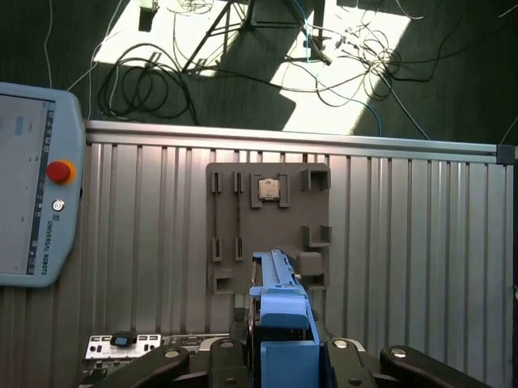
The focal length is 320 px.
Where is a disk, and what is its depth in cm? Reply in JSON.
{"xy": [279, 304], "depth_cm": 11.8}
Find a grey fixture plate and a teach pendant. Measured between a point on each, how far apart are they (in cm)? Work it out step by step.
Grey fixture plate: pixel (268, 225), depth ~ 54.1 cm
Teach pendant: pixel (32, 186), depth ~ 47.2 cm
Difference across the image ~ 35.9 cm
Depth difference = 54.1 - 47.2 = 6.9 cm
Total distance = sqrt(difference across the image**2 + depth difference**2) = sqrt(35.9**2 + 6.9**2) = 36.6 cm
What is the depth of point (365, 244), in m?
0.573
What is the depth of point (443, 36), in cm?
152.4
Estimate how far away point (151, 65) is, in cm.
135.5
